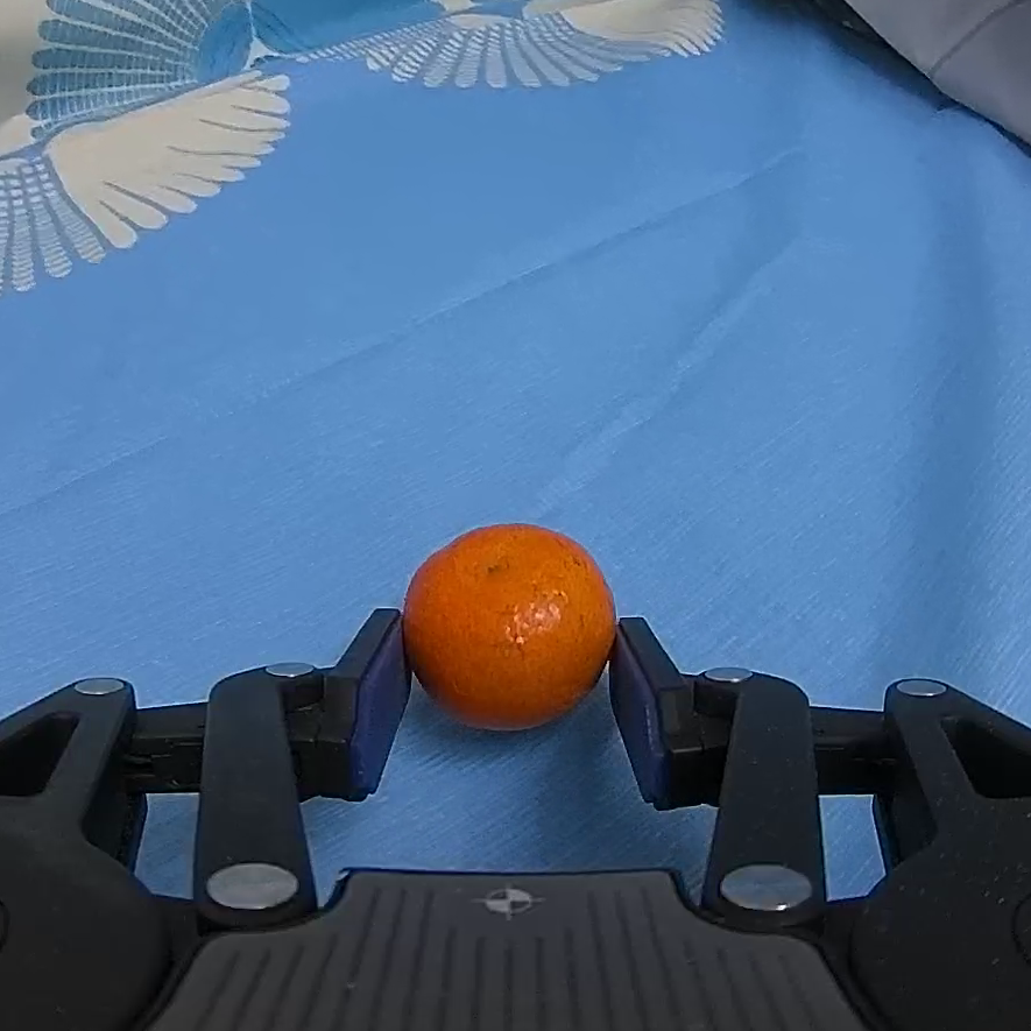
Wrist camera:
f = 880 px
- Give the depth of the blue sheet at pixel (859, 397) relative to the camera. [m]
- ~0.237 m
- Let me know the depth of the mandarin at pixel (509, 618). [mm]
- ~126 mm
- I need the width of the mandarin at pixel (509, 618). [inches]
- ~1.3 in
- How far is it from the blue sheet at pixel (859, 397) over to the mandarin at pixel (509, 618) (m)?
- ~0.154 m
